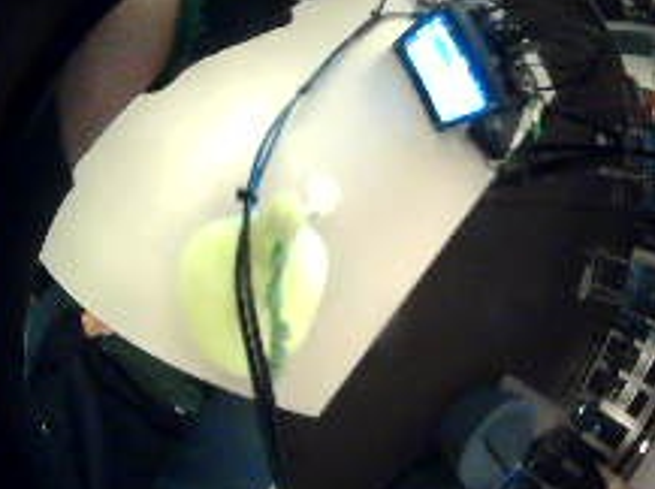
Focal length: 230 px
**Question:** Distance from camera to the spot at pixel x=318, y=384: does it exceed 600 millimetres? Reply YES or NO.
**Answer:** NO.

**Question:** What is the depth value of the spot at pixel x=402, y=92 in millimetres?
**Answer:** 246

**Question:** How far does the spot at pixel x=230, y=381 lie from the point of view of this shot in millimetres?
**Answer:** 235

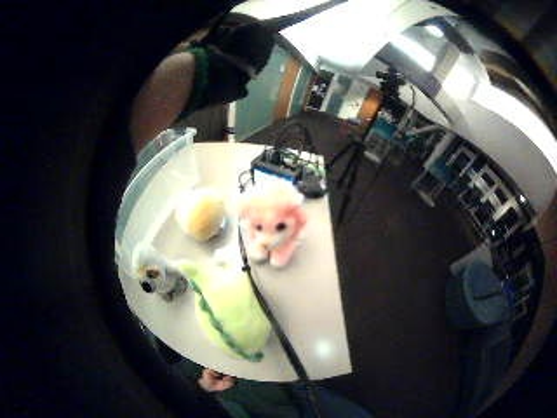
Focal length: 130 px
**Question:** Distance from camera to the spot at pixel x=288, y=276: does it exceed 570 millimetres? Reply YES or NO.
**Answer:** NO.

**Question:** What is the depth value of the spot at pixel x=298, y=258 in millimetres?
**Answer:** 297

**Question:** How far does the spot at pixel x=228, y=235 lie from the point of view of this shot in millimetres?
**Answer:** 283

